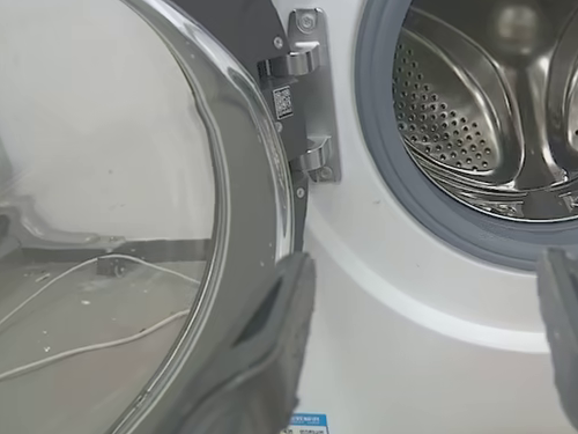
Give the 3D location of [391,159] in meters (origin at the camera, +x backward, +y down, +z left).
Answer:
(-0.489, -0.050, -0.087)

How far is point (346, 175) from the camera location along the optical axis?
0.506 metres

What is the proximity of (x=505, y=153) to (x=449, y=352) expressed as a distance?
201 millimetres

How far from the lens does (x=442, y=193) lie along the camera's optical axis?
0.510 meters

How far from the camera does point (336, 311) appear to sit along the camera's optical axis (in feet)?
1.799

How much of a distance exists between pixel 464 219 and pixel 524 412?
223 mm

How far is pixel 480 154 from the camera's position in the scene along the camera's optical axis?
507 mm

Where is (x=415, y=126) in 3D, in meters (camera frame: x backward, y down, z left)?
(-0.502, -0.081, -0.111)

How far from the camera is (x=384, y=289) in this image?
21.04 inches

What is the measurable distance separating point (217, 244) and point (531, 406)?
0.374 metres

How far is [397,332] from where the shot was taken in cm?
54.0

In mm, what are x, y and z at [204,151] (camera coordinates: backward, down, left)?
(-352, -38, 47)

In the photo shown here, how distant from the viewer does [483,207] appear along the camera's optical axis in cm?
51.5

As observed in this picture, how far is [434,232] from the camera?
506mm

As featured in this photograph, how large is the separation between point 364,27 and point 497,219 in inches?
8.48

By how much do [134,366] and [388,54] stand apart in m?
0.290

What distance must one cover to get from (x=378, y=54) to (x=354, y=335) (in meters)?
0.265

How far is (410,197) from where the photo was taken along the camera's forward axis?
50.0 cm
